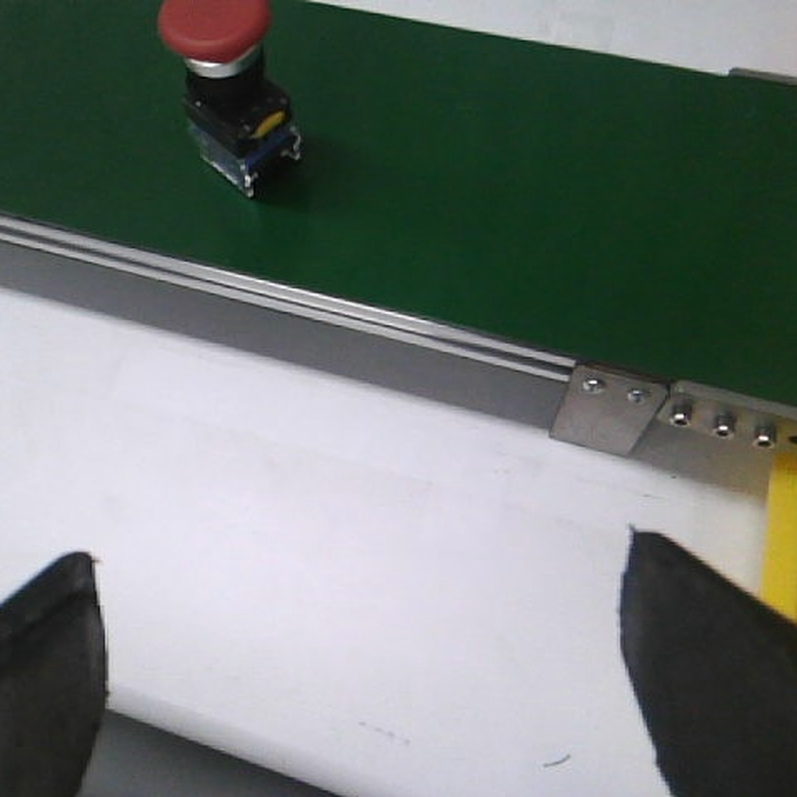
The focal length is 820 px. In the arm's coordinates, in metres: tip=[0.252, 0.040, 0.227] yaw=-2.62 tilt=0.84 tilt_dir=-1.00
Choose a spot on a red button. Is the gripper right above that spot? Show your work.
Red button: at (215, 32)
Spot straight below the gripper: (405, 733)
Error right in the image: about -0.052 m
Error up in the image: about 0.203 m
Image right, in the arm's axes = (cos(yaw), sin(yaw)) = (cos(-2.62), sin(-2.62)) = (-0.867, -0.498)
Image up, in the arm's axes = (-sin(yaw), cos(yaw)) = (0.498, -0.867)
Move = error right * image right + error up * image up = -0.052 * (-0.867, -0.498) + 0.203 * (0.498, -0.867) = (0.146, -0.150) m
Goal = tip + move = (0.252, 0.040) + (0.146, -0.150) = (0.398, -0.110) m
Length of the move = sqrt(0.146^2 + (-0.150)^2) = 0.209 m
Lined up (within 0.02 m)? 0.209 >= 0.02, so no
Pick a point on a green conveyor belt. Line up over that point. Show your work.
Green conveyor belt: at (671, 224)
Spot straight below the gripper: (405, 733)
Error right in the image: about 0.109 m
Error up in the image: about 0.172 m
Image right, in the arm's axes = (cos(yaw), sin(yaw)) = (cos(-2.62), sin(-2.62)) = (-0.867, -0.498)
Image up, in the arm's axes = (-sin(yaw), cos(yaw)) = (0.498, -0.867)
Move = error right * image right + error up * image up = 0.109 * (-0.867, -0.498) + 0.172 * (0.498, -0.867) = (-0.009, -0.203) m
Goal = tip + move = (0.252, 0.040) + (-0.009, -0.203) = (0.243, -0.163) m
Length of the move = sqrt((-0.009)^2 + (-0.203)^2) = 0.203 m
Lined up to begin with (within 0.02 m)? 0.203 >= 0.02, so no
